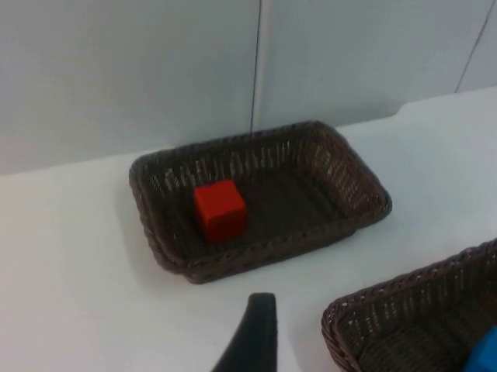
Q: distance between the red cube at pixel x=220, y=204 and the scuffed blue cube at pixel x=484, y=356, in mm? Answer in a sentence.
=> The scuffed blue cube at pixel x=484, y=356 lies at a distance from the red cube at pixel x=220, y=204 of about 310 millimetres.
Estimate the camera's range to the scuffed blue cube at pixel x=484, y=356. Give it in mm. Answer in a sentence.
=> The z-distance from the camera to the scuffed blue cube at pixel x=484, y=356 is 451 millimetres.
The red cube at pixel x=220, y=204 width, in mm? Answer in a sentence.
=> The real-world width of the red cube at pixel x=220, y=204 is close to 60 millimetres.
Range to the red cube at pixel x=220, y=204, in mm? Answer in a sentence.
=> The z-distance from the camera to the red cube at pixel x=220, y=204 is 558 millimetres.
